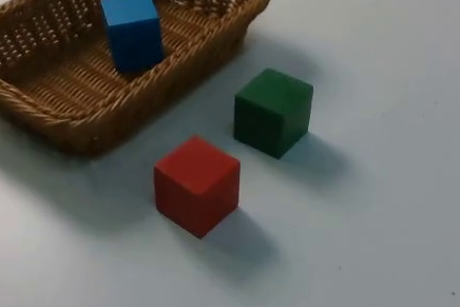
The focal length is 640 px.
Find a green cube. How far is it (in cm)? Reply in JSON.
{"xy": [272, 106], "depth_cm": 54.8}
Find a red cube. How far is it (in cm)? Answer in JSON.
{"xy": [195, 176], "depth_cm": 49.2}
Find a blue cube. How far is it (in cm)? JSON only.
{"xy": [132, 18], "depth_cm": 61.9}
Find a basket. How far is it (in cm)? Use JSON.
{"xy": [36, 57], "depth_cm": 67.0}
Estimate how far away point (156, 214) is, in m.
0.536
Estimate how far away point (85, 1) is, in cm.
69.7
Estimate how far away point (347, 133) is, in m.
0.596
